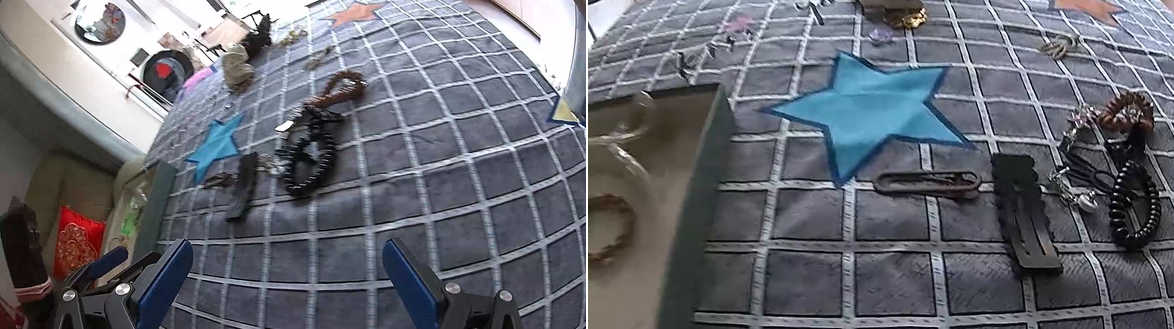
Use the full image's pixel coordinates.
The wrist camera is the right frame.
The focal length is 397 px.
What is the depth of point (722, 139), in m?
0.210
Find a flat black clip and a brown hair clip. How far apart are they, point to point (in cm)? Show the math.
Flat black clip: at (1025, 221), depth ≈ 20.5 cm
Brown hair clip: at (929, 183), depth ≈ 21.9 cm
Offset in the image plane ≈ 5.5 cm
Depth offset = 21.9 − 20.5 = 1.4 cm
Straight-line distance = √(offset in the image plane² + depth offset²) = √(5.5² + 1.4²) = 5.7 cm
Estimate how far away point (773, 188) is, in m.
0.212
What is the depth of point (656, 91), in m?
0.208
